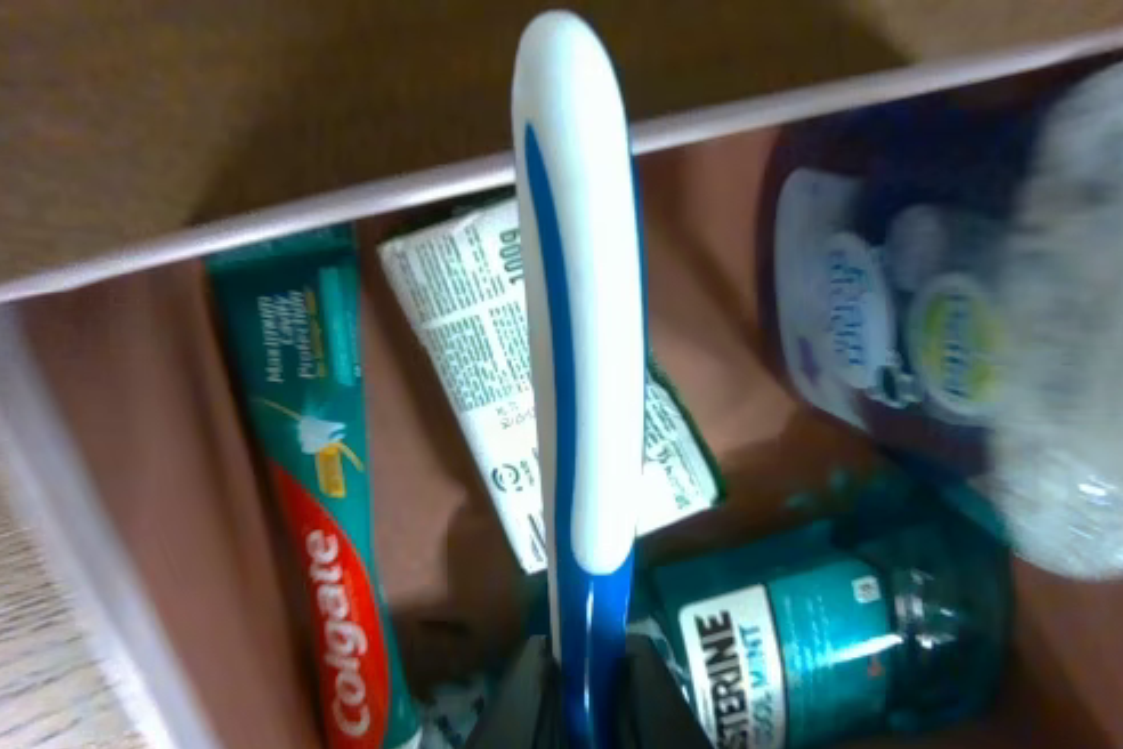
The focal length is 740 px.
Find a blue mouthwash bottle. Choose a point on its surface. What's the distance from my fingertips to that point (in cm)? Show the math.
Where the fingertips would meet: pixel (590, 676), depth: about 9.5 cm
Blue mouthwash bottle: pixel (829, 626), depth: about 20.1 cm
Forward = object depth - fingertip depth = 20.1 - 9.5 = 10.6 cm
Right of the fingertips: about 6.4 cm
Down from the fingertips: about 2.4 cm
Distance = sqrt(forward^2 + right^2 + down^2) = sqrt(10.6^2 + 6.4^2 + 2.4^2) = 12.6 cm
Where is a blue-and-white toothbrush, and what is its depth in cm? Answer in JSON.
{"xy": [571, 126], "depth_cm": 5.8}
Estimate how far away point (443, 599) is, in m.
0.211
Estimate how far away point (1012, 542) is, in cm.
12.9
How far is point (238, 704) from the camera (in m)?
0.134
